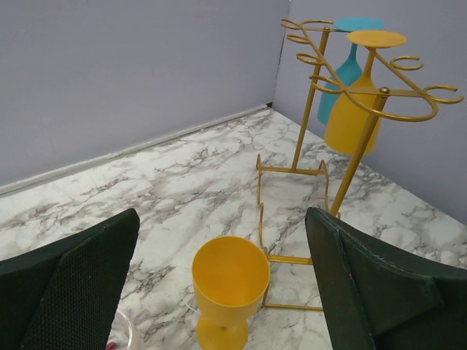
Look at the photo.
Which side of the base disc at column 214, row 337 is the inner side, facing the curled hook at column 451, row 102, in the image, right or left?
right
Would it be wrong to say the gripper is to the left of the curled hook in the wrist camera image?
no
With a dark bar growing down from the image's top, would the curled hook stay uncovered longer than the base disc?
no
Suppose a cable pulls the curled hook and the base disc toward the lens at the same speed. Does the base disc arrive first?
no
